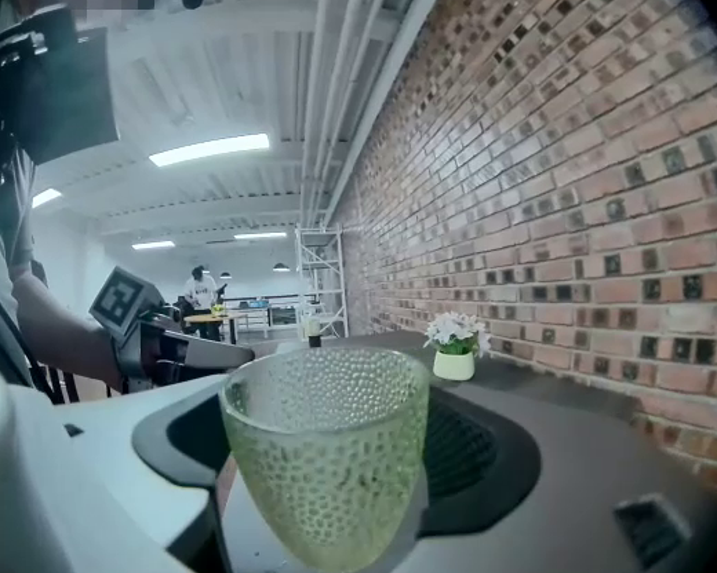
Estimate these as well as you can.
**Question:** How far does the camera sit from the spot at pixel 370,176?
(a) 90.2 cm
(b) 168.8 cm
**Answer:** b

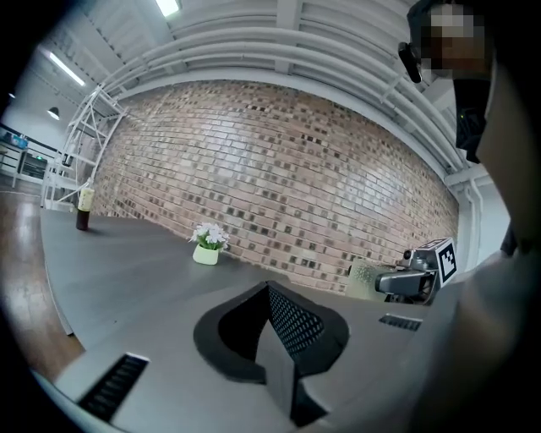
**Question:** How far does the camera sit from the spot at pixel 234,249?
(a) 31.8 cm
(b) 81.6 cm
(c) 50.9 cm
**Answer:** b

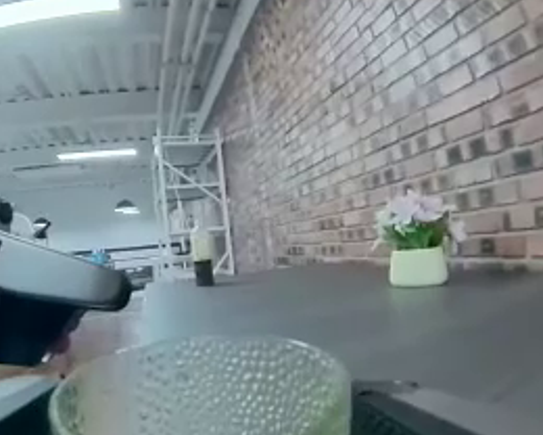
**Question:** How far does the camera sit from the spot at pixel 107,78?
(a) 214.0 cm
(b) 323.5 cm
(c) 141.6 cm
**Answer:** b

